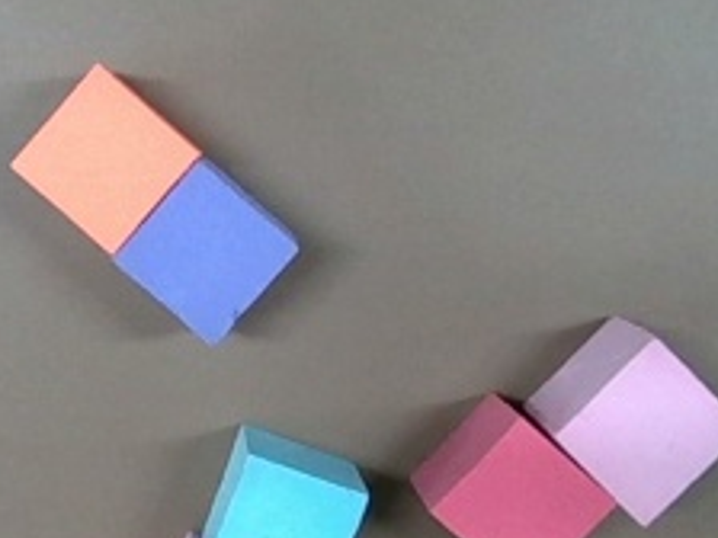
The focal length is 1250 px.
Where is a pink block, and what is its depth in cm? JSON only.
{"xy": [639, 421], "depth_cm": 54.8}
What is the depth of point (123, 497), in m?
0.62
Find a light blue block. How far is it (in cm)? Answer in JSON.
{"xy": [290, 501], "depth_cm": 55.8}
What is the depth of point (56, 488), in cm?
62.2
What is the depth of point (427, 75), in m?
0.59
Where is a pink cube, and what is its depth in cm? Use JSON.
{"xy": [504, 491], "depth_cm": 55.5}
